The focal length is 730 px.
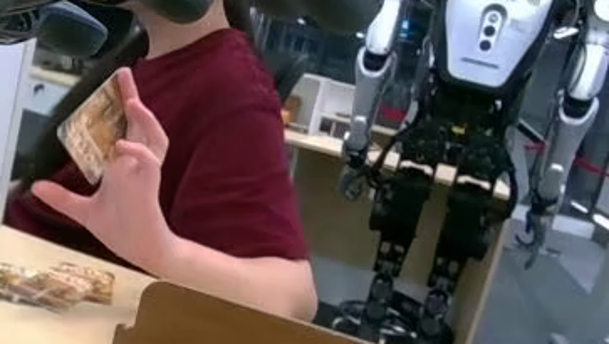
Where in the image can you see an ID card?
(98,126)

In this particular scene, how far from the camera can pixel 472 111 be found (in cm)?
220.3

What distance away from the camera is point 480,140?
222.2 centimetres

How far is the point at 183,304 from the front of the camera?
301mm

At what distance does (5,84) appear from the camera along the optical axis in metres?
0.681

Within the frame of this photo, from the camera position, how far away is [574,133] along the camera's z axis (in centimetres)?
212.8
